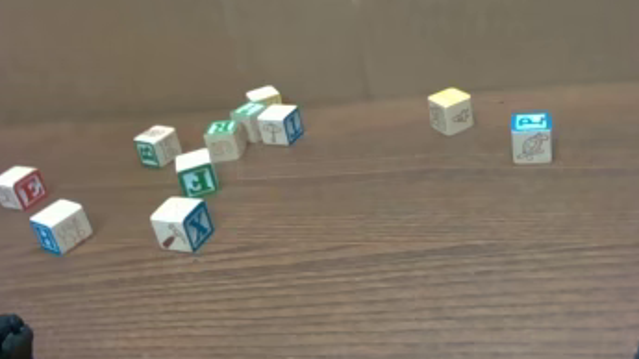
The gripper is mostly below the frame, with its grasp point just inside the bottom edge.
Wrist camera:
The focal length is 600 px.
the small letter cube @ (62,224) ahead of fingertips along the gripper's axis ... 0.328 m
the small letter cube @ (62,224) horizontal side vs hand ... Left
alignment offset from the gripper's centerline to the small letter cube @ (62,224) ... 0.231 m left, then 0.196 m down
